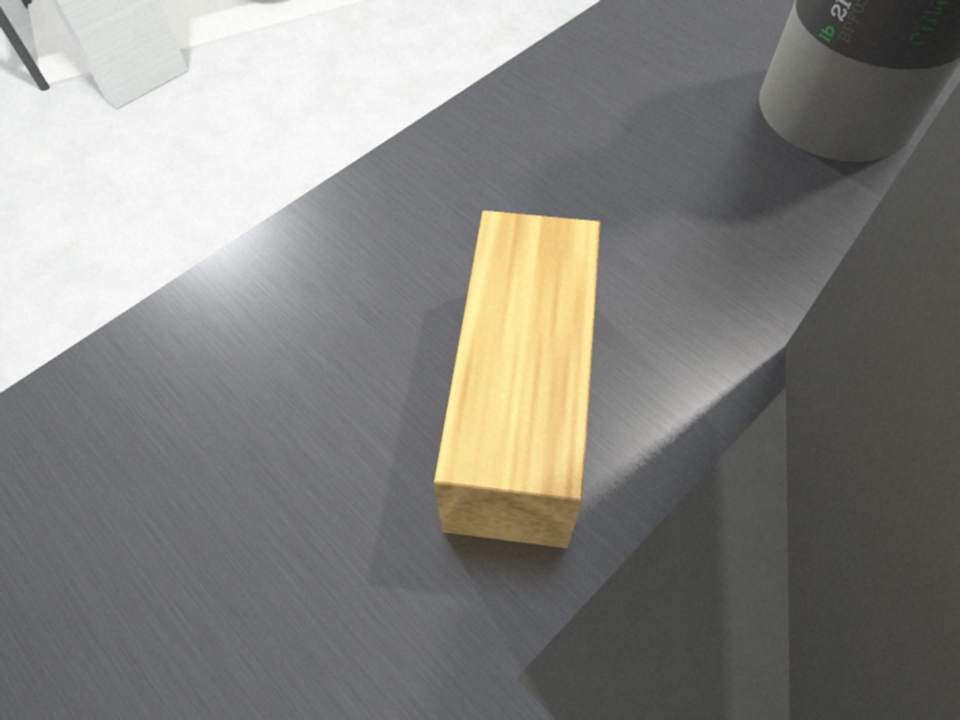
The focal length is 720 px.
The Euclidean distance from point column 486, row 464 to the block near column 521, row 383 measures 2.3cm.
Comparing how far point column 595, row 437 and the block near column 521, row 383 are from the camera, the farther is point column 595, row 437.
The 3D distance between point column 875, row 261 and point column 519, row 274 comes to 8.7cm.
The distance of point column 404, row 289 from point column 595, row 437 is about 8.1cm.
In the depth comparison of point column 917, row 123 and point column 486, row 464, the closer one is point column 486, row 464.
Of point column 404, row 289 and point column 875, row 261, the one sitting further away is point column 404, row 289.
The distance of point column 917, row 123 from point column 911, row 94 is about 2.2cm.
